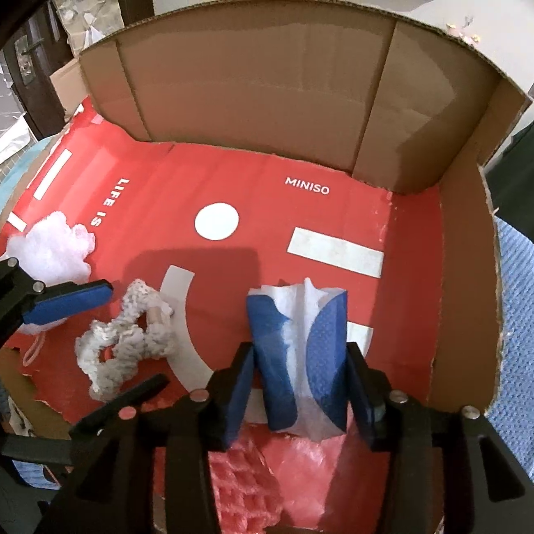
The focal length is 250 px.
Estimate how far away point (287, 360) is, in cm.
10.6
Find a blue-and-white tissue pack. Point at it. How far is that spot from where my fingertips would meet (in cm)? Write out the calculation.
Where the fingertips would meet: pixel (299, 354), depth ≈ 12.9 cm
Blue-and-white tissue pack: pixel (298, 323), depth ≈ 11.0 cm
Forward = object depth - fingertip depth = 11.0 - 12.9 = -1.9 cm
Right of the fingertips ≈ -0.1 cm
Down from the fingertips ≈ -2.0 cm
Distance = √(forward² + right² + down²) = √((-1.9)² + (-0.1)² + (-2.0)²) = 2.8 cm
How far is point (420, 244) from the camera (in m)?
0.156
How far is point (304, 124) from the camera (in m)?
0.155
